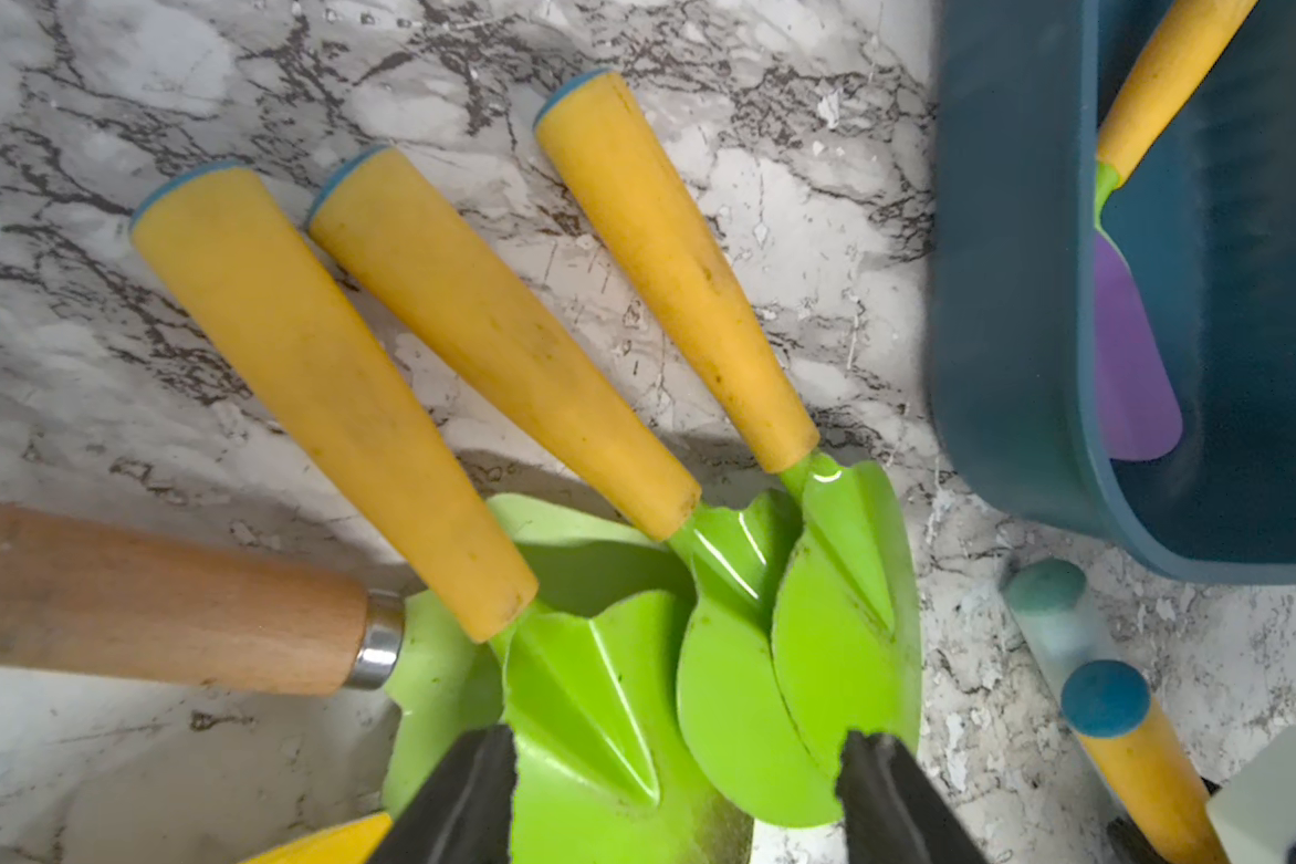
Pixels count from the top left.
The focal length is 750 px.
To place the yellow handle @ (594, 133) at the purple shovel @ (1140, 409), which direction across the image would it travel, left or right?
right
Relative to the purple shovel @ (1140, 409), is the yellow handle @ (594, 133) up or down in the image?
up
Is the width of the yellow handle @ (594, 133) shorter than 1 centimeter?
no
